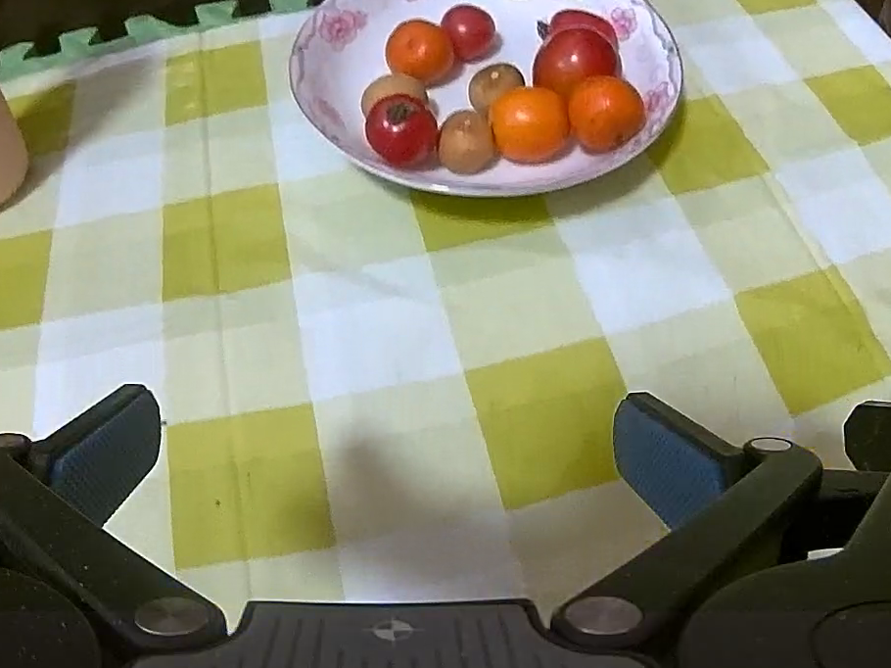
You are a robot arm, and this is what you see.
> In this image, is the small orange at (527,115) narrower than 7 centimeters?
yes
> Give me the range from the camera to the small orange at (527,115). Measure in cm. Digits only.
30.0
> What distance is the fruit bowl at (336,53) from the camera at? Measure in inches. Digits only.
14.2
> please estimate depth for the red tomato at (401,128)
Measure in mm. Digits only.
293
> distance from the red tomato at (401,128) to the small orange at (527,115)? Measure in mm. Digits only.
53
